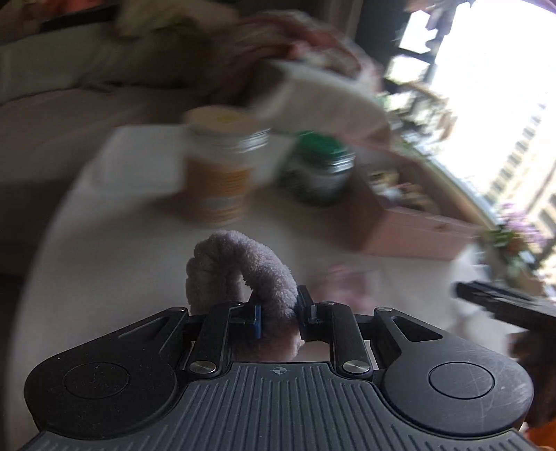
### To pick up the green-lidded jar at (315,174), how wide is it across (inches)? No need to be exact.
Roughly 3 inches.

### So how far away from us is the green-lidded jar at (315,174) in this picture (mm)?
Roughly 273 millimetres.

